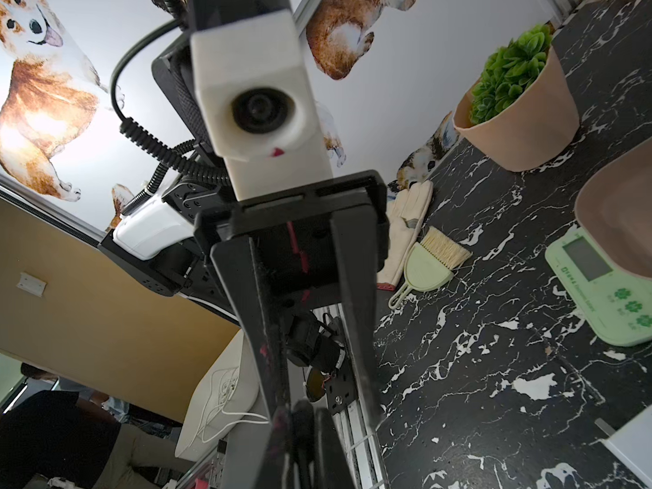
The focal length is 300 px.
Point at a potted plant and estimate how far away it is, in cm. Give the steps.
Pixel: (516, 116)
Edges: (490, 57), (550, 158)
Span in pixels = sqrt((550 - 490)^2 + (158 - 57)^2) = 117 px
Physical span: about 16.4 cm
Depth = focal length * physical span / span in pixels = 300 * 16.4 / 117 = 42.1 cm
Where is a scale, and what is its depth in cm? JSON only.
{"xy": [634, 310], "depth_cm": 26.9}
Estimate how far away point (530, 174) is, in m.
0.46
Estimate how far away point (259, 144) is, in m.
0.10
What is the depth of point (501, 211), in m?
0.47
